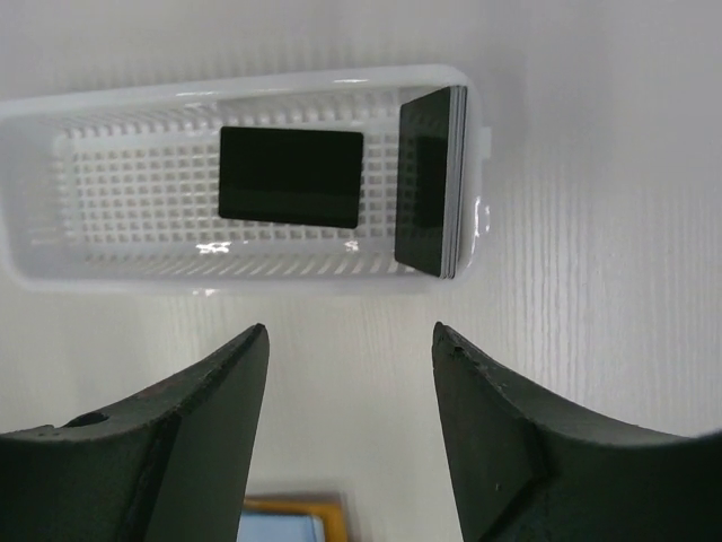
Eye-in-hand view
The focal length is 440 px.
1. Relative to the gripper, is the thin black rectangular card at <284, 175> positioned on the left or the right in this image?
Left
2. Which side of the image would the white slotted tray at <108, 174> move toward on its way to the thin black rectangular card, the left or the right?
Right
